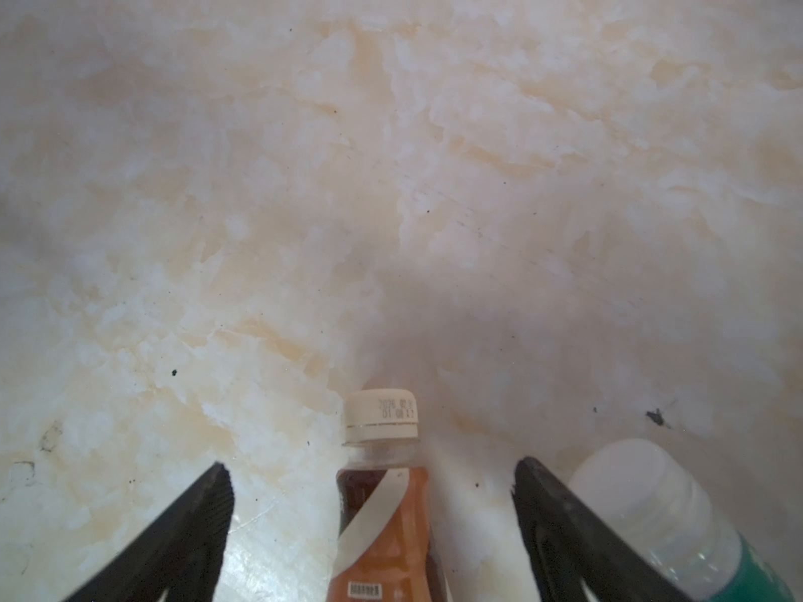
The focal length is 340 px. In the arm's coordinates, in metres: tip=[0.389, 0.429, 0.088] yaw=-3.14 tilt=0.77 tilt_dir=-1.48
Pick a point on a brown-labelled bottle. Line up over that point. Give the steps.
Brown-labelled bottle: at (381, 525)
Spot straight below the gripper: (376, 456)
Gap right in the picture ~ 0.001 m
Gap up in the picture ~ -0.022 m
Picture right, in the arm's axes = (cos(yaw), sin(yaw)) = (cos(-3.14), sin(-3.14)) = (-1.000, -0.002)
Picture up, in the arm's axes = (-sin(yaw), cos(yaw)) = (0.002, -1.000)
Move = gap right * picture right + gap up * picture up = 0.001 * (-1.000, -0.002) + (-0.022) * (0.002, -1.000) = (-0.001, 0.022) m
Goal = tip + move = (0.389, 0.429) + (-0.001, 0.022) = (0.388, 0.451) m
Distance to move = sqrt((-0.001)**2 + 0.022**2) = 0.022 m
Lined up already (within 0.02 m)? 0.022 >= 0.02, so no
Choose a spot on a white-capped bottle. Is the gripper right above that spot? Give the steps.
White-capped bottle: at (660, 510)
Spot straight below the gripper: (376, 456)
Gap right in the picture ~ 0.091 m
Gap up in the picture ~ -0.013 m
Picture right, in the arm's axes = (cos(yaw), sin(yaw)) = (cos(-3.14), sin(-3.14)) = (-1.000, -0.002)
Picture up, in the arm's axes = (-sin(yaw), cos(yaw)) = (0.002, -1.000)
Move = gap right * picture right + gap up * picture up = 0.091 * (-1.000, -0.002) + (-0.013) * (0.002, -1.000) = (-0.091, 0.013) m
Goal = tip + move = (0.389, 0.429) + (-0.091, 0.013) = (0.298, 0.442) m
Distance to move = sqrt((-0.091)**2 + 0.013**2) = 0.092 m
Lined up (within 0.02 m)? 0.092 >= 0.02, so no
